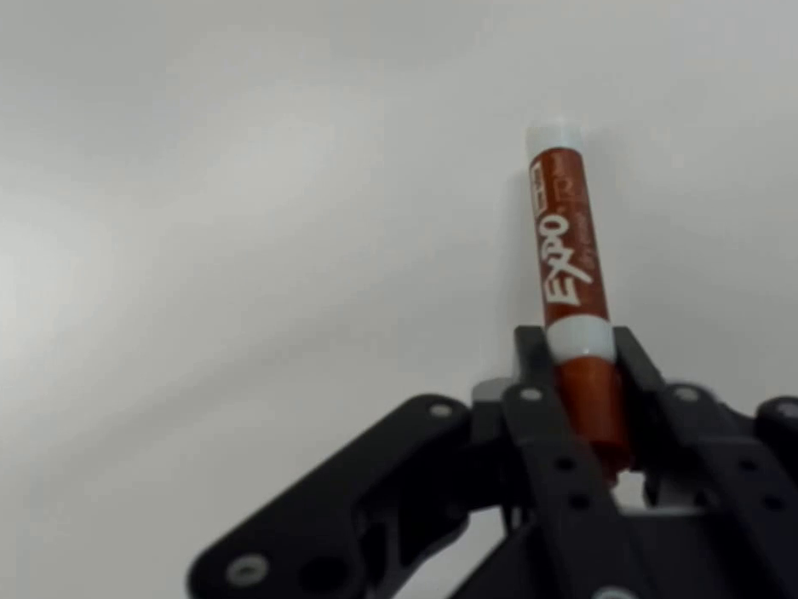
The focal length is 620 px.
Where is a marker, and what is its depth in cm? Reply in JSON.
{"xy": [571, 281], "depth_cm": 16.9}
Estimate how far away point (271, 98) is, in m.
0.23
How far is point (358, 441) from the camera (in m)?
0.11
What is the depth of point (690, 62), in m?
0.26
